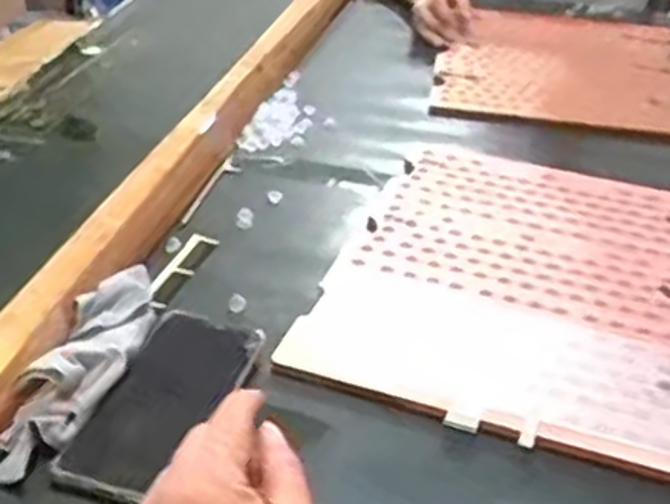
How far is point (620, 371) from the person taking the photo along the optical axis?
0.612 metres

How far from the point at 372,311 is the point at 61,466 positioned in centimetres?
24.1

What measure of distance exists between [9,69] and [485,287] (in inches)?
25.65

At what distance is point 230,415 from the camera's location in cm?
45.2

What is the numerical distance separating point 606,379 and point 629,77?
0.467 meters

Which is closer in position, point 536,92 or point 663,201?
point 663,201

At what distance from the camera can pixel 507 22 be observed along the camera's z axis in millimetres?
1059

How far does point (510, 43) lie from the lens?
3.375 feet

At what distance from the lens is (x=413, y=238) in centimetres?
74.3

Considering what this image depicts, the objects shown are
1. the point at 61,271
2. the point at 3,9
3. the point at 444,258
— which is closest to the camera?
the point at 61,271

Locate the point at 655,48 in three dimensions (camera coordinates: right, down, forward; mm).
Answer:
(337, -214, 980)

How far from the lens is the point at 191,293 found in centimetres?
70.0

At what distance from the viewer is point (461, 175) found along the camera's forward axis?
82.1 centimetres

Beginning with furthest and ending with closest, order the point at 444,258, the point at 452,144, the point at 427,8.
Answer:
the point at 427,8, the point at 452,144, the point at 444,258

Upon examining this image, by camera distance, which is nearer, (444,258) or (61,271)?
(61,271)

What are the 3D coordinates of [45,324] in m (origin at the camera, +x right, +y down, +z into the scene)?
(-0.186, 0.046, 0.584)

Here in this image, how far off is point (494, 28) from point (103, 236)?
567 millimetres

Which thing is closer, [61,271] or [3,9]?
[61,271]

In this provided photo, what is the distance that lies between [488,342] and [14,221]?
47.9 centimetres

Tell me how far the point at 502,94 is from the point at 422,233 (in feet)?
0.855

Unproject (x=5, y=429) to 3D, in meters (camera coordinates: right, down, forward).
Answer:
(-0.193, 0.104, 0.530)

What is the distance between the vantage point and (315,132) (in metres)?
0.913

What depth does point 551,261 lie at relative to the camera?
0.714m
